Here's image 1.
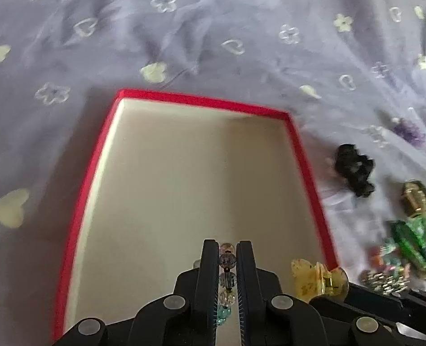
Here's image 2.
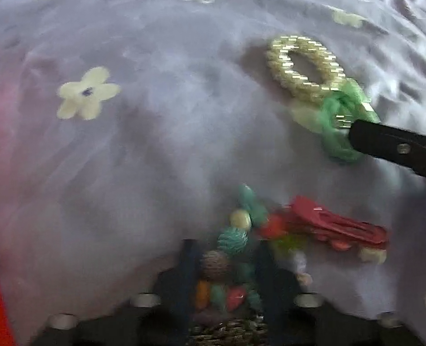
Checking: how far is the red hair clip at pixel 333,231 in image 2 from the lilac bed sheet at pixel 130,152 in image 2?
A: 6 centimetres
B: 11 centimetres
B
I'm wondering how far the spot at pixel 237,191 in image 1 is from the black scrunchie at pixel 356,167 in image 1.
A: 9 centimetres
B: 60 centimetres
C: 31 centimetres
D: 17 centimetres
D
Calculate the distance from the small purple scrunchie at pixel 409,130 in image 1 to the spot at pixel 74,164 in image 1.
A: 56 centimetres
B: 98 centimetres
A
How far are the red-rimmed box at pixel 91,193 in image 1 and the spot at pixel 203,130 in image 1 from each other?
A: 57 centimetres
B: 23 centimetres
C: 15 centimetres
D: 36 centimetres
C
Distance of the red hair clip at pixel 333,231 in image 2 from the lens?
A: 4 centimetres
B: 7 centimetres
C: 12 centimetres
C
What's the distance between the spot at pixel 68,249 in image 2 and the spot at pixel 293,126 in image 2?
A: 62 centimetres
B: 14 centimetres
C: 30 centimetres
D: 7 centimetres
B
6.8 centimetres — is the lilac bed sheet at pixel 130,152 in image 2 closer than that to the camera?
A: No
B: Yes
A
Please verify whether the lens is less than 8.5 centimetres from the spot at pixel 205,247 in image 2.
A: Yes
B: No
B
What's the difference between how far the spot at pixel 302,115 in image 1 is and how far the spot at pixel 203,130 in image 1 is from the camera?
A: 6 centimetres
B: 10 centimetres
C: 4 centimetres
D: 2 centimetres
A
